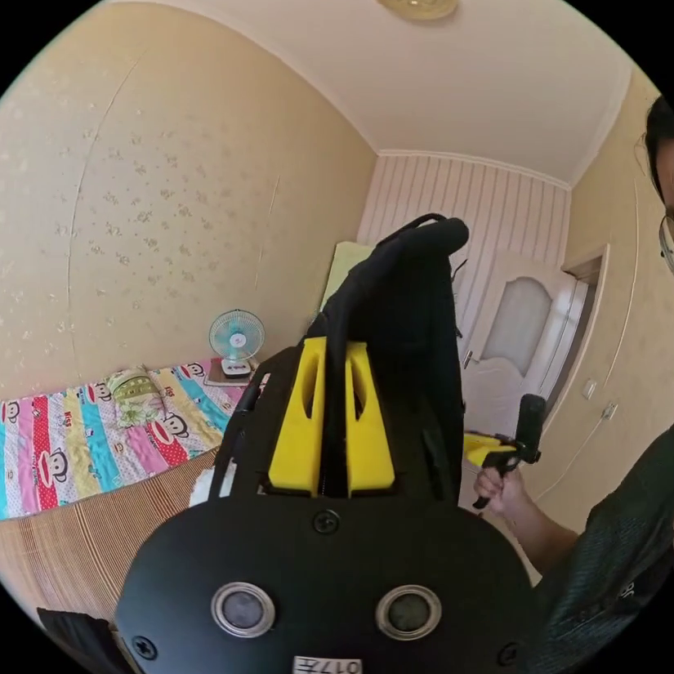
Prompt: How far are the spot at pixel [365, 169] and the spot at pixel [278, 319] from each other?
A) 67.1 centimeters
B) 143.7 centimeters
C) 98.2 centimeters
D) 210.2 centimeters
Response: D)

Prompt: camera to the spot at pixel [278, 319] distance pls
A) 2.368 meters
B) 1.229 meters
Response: A)

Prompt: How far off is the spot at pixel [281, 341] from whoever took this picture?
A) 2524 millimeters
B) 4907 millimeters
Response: A)

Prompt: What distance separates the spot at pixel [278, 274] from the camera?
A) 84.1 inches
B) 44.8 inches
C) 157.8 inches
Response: A)

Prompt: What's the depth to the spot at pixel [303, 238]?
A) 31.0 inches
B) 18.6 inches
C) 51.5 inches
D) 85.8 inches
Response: D)

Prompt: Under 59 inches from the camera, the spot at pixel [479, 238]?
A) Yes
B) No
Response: B)

